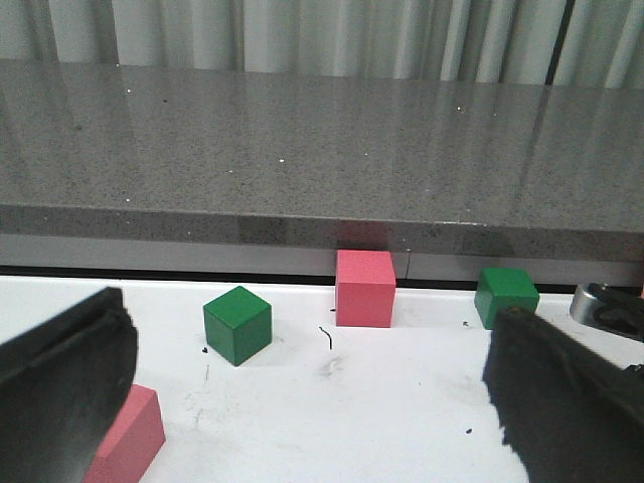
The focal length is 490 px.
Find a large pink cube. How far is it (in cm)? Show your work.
Position in the image: (365, 276)
Endpoints: (364, 326), (366, 251)
Span in the image = sqrt((366 - 364)^2 + (326 - 251)^2) = 75 px
Real span: about 8.2 cm
Depth = focal length * real span / span in the image = 490 * 8.2 / 75 = 53.6 cm
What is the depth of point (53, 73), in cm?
101.0
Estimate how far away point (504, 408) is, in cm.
9.3
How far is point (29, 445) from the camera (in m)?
0.069
